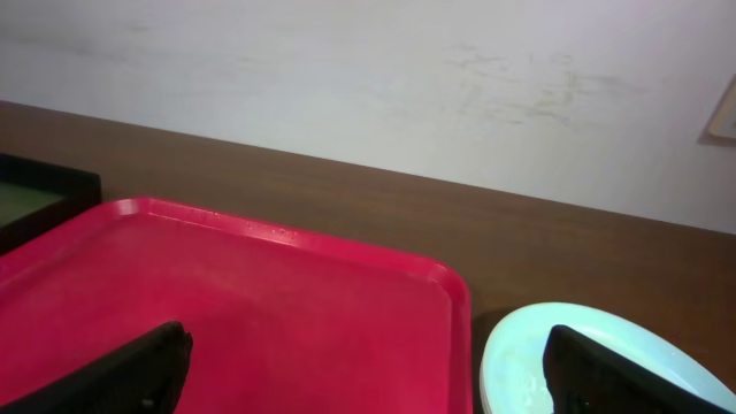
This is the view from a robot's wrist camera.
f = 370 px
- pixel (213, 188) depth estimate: 20.4 in
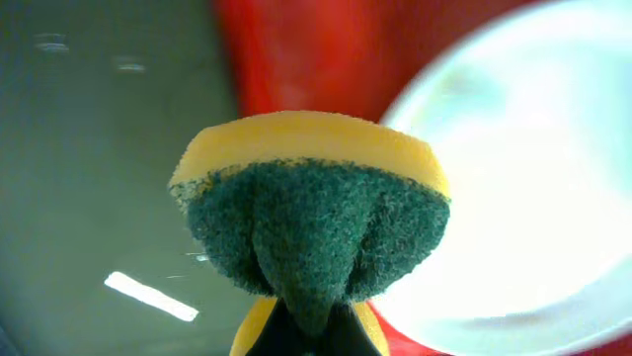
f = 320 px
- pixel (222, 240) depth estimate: 2.7 in
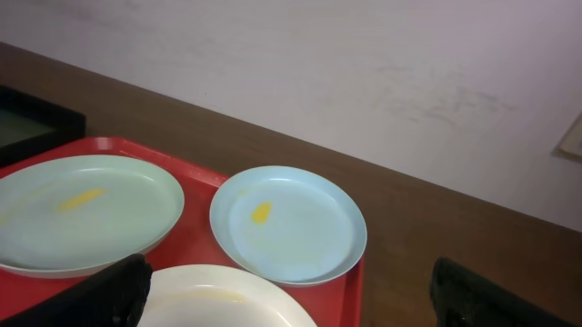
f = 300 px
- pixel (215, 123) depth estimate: 24.3 in
